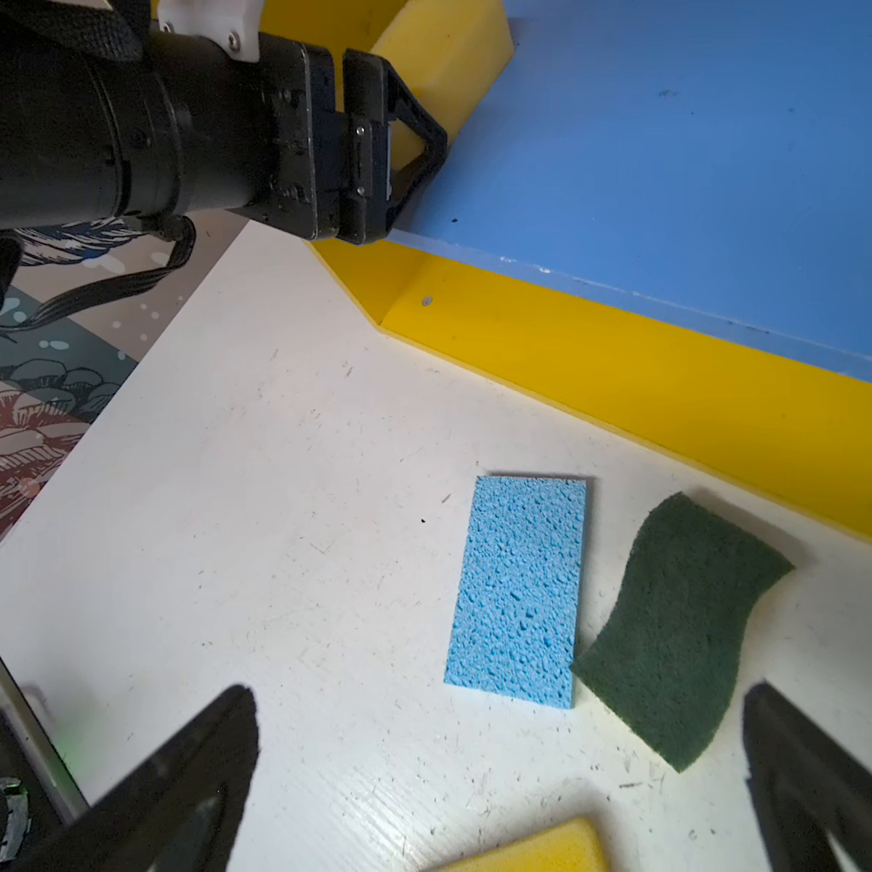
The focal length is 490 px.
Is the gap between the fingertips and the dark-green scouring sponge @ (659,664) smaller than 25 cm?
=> yes
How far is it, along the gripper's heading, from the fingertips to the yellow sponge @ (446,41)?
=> 26.2 cm or so.
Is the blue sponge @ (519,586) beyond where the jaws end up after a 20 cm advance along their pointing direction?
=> no
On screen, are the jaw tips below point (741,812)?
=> No.
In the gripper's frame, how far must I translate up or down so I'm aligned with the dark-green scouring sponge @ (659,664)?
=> Shift 11.8 cm down.
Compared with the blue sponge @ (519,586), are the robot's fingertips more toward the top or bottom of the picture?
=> The robot's fingertips are closer to the bottom edge than the blue sponge @ (519,586).
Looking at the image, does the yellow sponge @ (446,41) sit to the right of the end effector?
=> no
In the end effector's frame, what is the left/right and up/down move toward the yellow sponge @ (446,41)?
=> The gripper should go 3.1 cm left and 14.6 cm up.
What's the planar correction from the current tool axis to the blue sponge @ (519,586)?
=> To line the gripper up with the blue sponge @ (519,586) in its own frame, it should move 1.0 cm right and 11.9 cm down.
